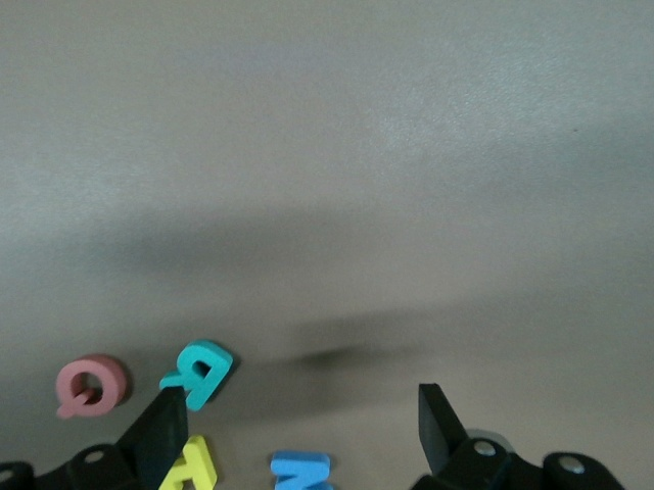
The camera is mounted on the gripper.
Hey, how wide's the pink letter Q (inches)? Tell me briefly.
The pink letter Q measures 1.4 inches across.

